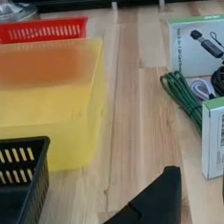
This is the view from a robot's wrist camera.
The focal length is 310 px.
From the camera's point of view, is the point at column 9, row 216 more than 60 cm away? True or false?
false

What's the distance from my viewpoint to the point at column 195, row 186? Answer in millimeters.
The camera is 291 mm from the point at column 195, row 186.

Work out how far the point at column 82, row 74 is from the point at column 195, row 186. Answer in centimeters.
Somewhere around 25 cm.

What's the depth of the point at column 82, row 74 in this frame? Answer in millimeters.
I'd estimate 467 mm.

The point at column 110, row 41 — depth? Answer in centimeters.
About 59 cm.

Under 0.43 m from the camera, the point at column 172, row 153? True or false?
true

